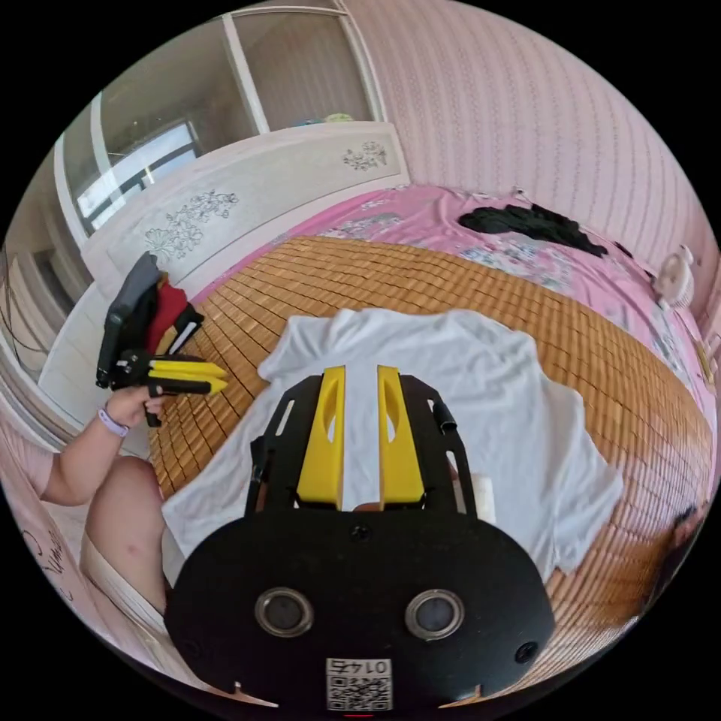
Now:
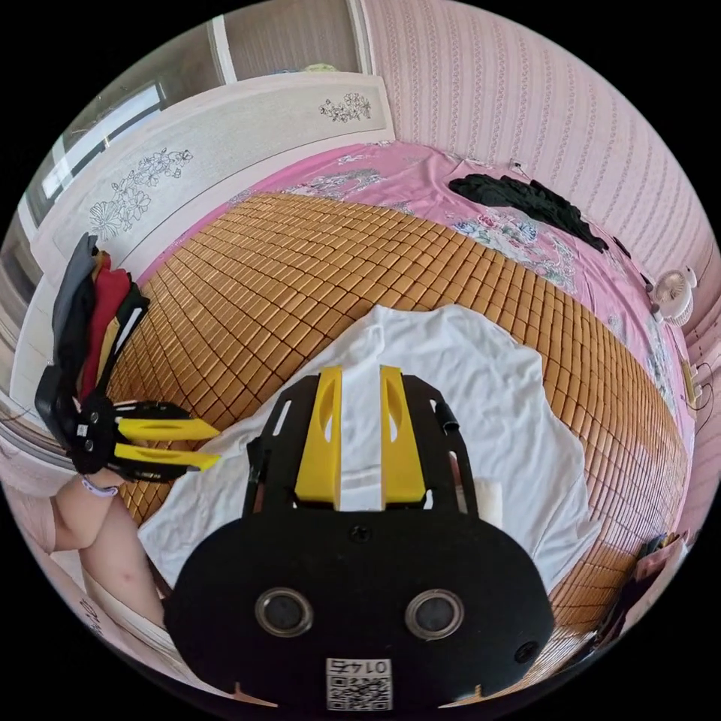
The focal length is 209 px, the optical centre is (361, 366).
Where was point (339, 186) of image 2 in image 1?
[365, 229]
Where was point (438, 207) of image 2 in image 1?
[449, 240]
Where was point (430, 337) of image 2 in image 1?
[438, 331]
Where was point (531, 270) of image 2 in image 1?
[529, 281]
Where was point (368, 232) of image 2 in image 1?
[391, 264]
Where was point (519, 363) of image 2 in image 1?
[513, 344]
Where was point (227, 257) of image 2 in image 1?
[275, 286]
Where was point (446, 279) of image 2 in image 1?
[455, 294]
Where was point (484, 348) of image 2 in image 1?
[483, 337]
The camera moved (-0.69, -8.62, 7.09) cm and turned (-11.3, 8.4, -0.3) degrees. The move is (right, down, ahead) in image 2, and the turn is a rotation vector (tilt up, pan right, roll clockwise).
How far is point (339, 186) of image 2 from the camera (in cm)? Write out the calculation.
Match in image 1: (365, 229)
Lens distortion: too large to triangulate
Depth by eye ≈ 55.9 cm
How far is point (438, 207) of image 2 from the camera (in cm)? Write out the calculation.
Match in image 1: (449, 240)
Lens distortion: too large to triangulate
Depth by eye ≈ 44.8 cm
